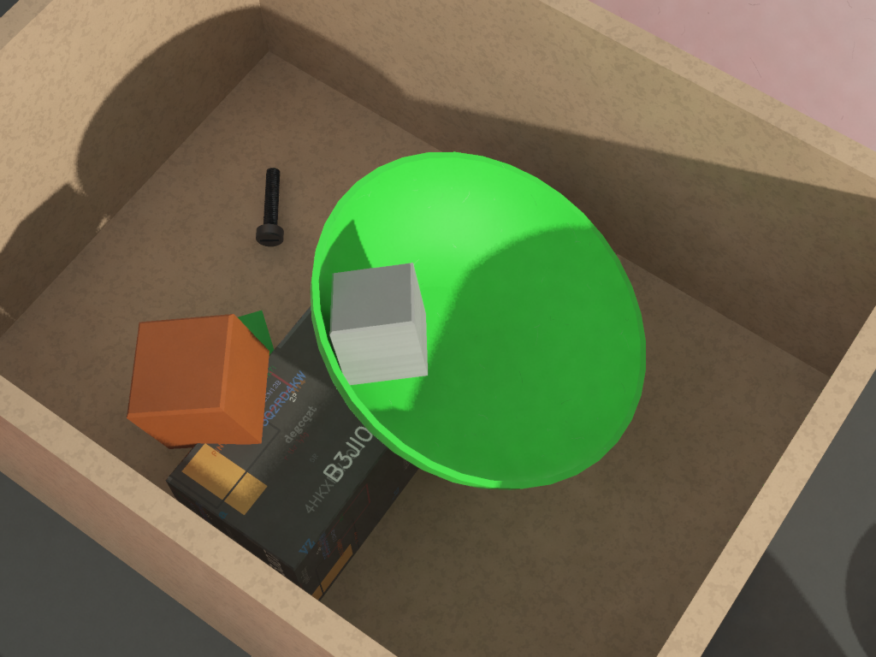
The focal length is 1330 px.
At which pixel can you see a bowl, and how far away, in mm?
[492, 322], 625 mm

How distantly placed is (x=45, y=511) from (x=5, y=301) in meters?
0.114

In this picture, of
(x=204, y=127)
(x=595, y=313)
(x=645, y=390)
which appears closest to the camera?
(x=595, y=313)

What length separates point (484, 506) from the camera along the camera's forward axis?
667mm

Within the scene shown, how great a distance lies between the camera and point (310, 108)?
2.546 ft

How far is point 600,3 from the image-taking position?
1441 mm

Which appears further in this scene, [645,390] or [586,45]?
[645,390]

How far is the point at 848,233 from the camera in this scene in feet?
1.947

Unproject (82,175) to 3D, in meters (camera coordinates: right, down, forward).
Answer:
(-0.186, -0.080, 0.696)

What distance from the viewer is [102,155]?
0.701m

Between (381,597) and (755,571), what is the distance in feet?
0.604

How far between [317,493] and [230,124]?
0.271 m

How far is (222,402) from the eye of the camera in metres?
0.564

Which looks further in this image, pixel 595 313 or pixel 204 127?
pixel 204 127

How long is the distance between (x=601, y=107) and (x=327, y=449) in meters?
0.208

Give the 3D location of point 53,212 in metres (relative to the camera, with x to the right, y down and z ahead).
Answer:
(-0.200, -0.060, 0.691)

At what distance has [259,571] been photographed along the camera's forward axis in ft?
1.581

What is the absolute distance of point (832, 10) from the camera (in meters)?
1.133
